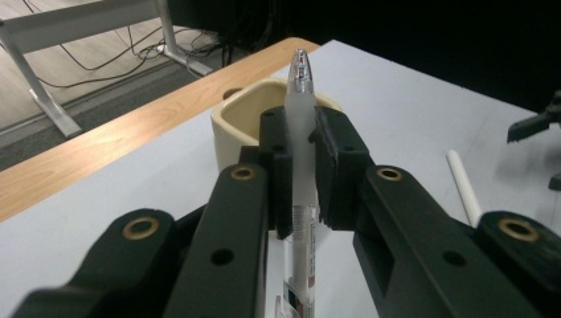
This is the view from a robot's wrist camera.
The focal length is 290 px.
depth to the point at (x=115, y=292) (inches): 1.9
depth at the point at (x=488, y=252) (inches): 2.5
distance between the point at (x=390, y=210) and the cream cup seen at (x=228, y=126) (inches): 5.9
